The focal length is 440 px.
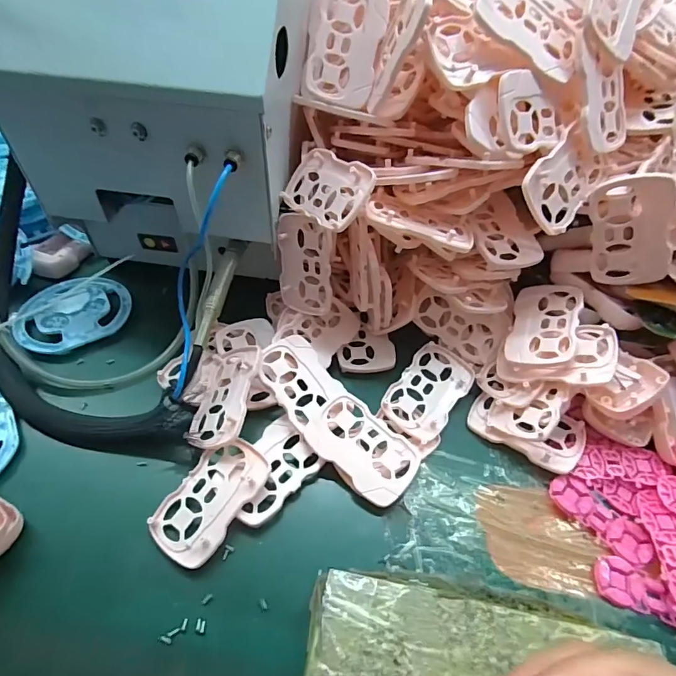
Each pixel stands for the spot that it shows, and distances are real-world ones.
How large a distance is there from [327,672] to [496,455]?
20.3 cm

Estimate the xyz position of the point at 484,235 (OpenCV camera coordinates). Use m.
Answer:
(0.122, -0.086, 0.364)

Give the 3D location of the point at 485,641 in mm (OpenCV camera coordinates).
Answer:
(87, 180, 260)

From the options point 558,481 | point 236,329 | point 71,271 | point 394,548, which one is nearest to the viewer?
point 394,548

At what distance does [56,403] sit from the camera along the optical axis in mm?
370

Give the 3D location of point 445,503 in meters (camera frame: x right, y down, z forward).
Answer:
(0.082, 0.127, 0.334)

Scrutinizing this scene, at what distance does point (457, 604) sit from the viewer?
272 millimetres

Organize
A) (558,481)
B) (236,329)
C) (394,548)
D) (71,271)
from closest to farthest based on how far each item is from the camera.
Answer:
(394,548) < (558,481) < (236,329) < (71,271)

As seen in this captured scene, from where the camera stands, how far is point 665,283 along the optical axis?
0.355 meters

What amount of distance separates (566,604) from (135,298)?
0.460 meters

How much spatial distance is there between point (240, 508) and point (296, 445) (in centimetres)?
6.3

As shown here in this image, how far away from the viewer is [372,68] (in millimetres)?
353

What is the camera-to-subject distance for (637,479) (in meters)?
0.344

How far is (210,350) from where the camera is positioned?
1.375 ft

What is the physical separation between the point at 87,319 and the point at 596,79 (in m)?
0.486

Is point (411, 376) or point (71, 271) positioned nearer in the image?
point (411, 376)

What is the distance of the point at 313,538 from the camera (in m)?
0.317

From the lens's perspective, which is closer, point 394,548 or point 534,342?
point 394,548

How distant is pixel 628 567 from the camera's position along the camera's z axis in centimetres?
30.9

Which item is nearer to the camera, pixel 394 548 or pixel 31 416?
pixel 394 548

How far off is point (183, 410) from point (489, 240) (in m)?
0.289

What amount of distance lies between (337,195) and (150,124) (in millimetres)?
145

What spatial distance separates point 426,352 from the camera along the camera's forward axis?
40.1cm
